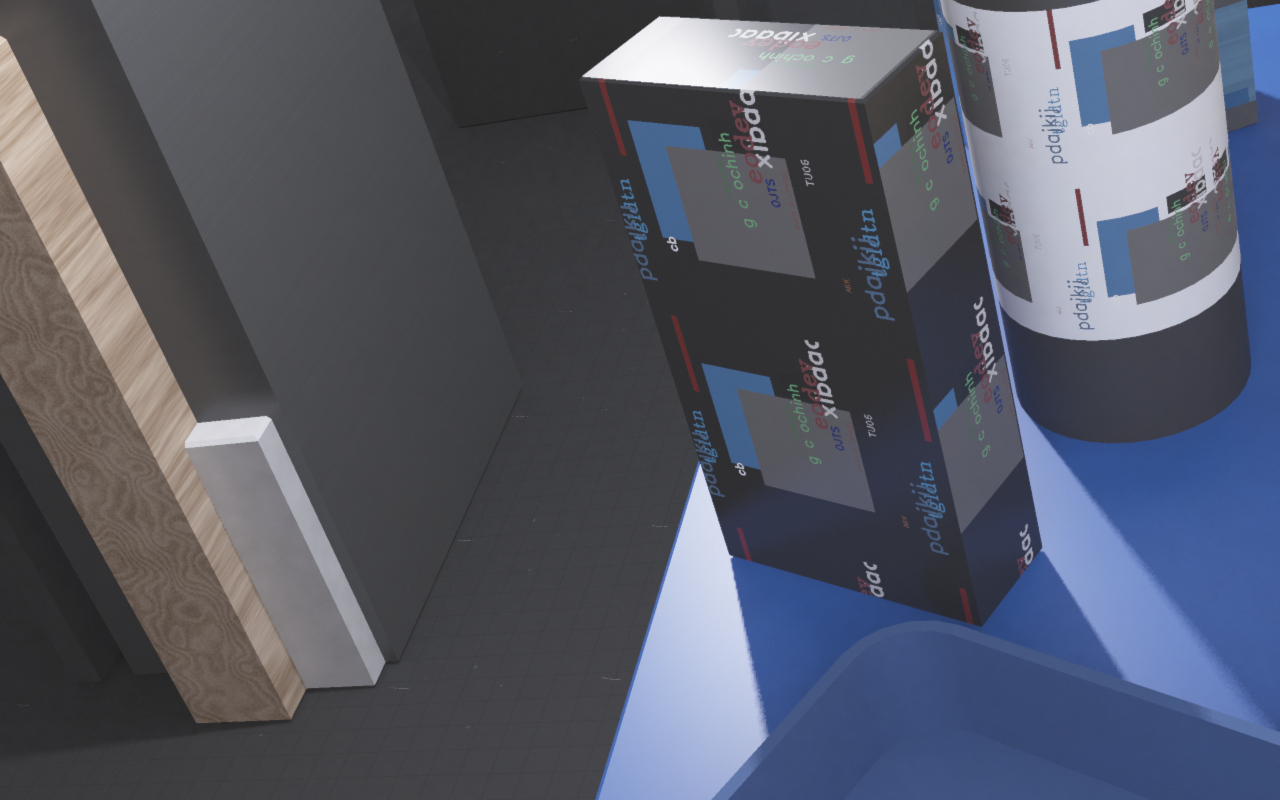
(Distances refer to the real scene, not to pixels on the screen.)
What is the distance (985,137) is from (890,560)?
0.128 metres

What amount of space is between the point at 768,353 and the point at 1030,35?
0.373 feet

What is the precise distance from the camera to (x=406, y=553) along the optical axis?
1900 millimetres

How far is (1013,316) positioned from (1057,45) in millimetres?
103

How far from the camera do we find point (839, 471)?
1.717ft

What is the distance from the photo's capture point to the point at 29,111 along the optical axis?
152.7 cm

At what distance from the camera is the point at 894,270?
0.461 m

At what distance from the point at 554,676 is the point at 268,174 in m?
0.555

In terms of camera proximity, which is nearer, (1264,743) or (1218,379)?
(1264,743)

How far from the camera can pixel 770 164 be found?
466mm

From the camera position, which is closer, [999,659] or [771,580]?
[999,659]

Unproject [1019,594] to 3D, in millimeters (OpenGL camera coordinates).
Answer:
(111, -57, -533)

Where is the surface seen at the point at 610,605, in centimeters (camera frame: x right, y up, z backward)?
(-3.0, -20.8, -184.8)

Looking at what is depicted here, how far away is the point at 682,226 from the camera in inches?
19.76

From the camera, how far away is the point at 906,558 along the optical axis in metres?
0.528

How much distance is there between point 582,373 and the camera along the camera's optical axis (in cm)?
222.8

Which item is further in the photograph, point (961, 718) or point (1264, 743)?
point (961, 718)
